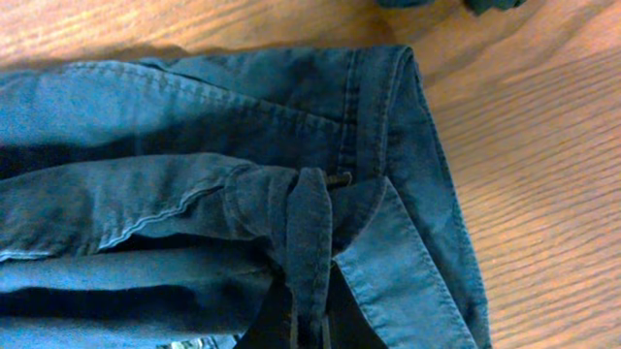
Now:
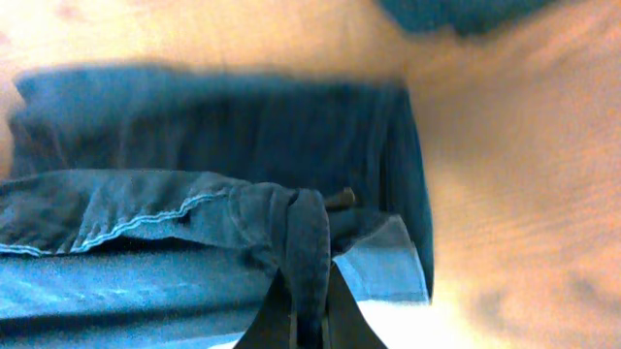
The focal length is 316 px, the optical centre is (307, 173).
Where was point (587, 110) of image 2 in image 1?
out of view
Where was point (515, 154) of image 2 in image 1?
[565, 209]
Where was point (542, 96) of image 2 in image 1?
[609, 103]
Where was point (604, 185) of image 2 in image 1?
out of view
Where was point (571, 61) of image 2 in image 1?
out of view
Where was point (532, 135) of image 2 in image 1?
[591, 173]
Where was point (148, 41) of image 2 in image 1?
out of view
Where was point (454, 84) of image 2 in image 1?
[462, 87]
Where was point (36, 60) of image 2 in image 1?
out of view
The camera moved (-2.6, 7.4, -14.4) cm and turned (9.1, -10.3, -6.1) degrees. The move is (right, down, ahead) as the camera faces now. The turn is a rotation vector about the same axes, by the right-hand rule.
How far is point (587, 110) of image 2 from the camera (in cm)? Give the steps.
In image 1: out of view, so can't triangulate
Depth ≈ 26.6 cm
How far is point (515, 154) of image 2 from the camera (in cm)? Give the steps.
In image 1: (565, 209)
Lens distortion: small
Corrected for the turn = (565, 209) rotated by (-9.1, 10.3, 6.1) degrees = (683, 312)
Disparity in x = 683 − 515 = 168 px
Pixels from centre = 683 − 307 = 376 px
Depth = (focal length × move right − pixels from centre × move ahead) ÷ disparity = (316 × (-2.6) − 376 × (-14.4)) ÷ 168 = (-821.6 − (-5414.4)) ÷ 168 = 4592.8 ÷ 168 = 27.3 cm
